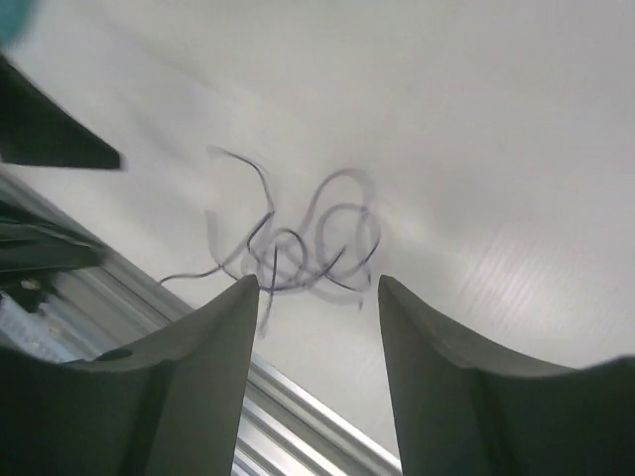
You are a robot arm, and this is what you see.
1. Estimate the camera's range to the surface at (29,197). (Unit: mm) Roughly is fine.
437
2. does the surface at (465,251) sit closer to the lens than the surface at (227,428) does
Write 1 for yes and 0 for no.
0
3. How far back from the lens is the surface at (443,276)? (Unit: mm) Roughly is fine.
309
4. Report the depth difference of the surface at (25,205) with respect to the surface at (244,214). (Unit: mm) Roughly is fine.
82
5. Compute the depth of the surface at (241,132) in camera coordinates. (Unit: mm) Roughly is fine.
357
